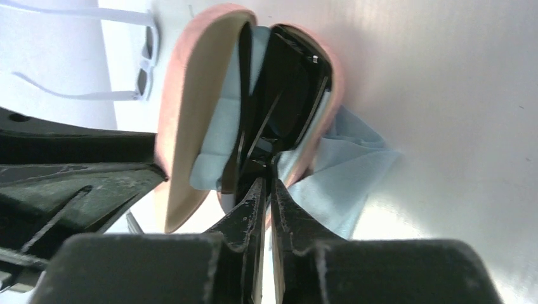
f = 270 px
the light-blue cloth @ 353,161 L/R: Right.
